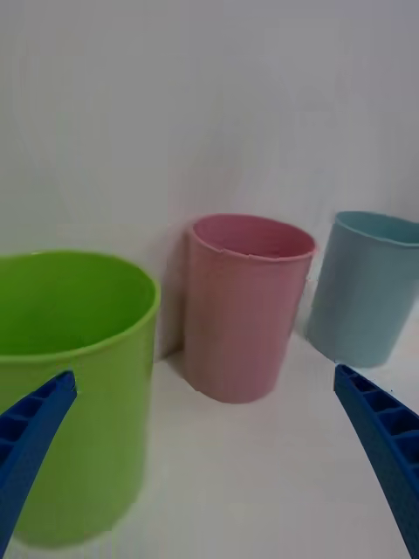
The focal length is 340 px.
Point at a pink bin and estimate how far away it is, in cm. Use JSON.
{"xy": [243, 293], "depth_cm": 39.2}
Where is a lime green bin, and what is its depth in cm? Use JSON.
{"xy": [102, 320], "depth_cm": 36.4}
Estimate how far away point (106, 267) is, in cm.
33.9
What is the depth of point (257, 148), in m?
0.496
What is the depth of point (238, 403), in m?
0.477
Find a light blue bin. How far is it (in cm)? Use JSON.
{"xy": [368, 280], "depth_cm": 50.5}
